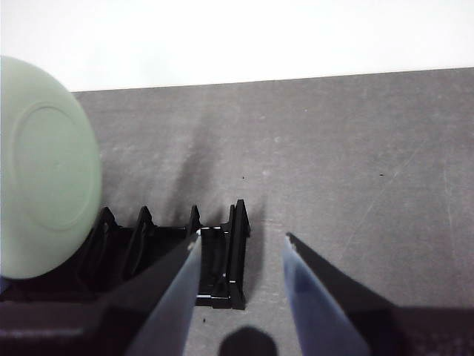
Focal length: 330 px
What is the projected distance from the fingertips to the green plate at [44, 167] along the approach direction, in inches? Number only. 6.7
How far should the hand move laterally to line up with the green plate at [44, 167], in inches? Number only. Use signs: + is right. -7.0
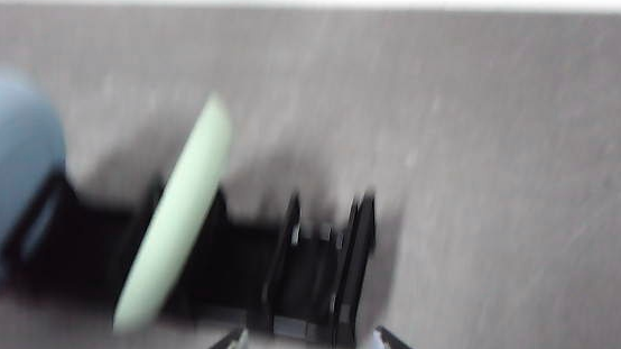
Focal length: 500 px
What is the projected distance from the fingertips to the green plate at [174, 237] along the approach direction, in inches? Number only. 7.3
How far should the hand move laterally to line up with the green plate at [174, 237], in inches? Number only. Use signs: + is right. -3.4
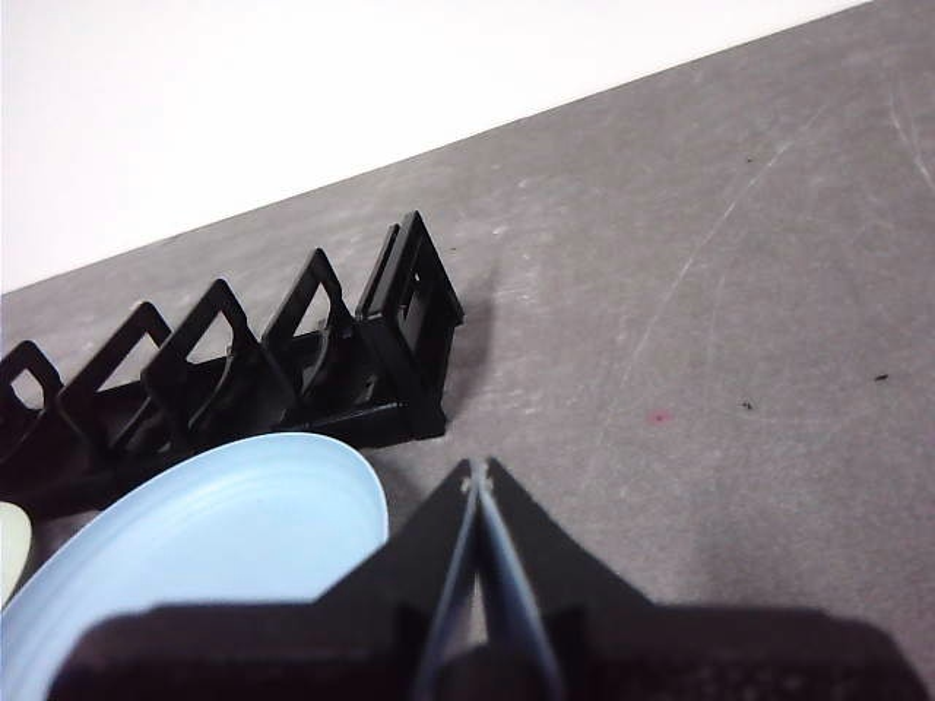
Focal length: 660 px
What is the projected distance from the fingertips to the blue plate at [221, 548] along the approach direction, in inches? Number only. 5.9
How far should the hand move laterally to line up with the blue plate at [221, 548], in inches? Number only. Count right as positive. -4.9
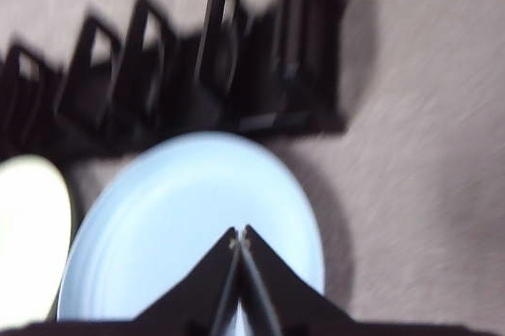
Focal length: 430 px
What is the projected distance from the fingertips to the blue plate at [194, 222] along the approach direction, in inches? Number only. 6.0
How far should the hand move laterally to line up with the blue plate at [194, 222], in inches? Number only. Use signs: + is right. -1.3
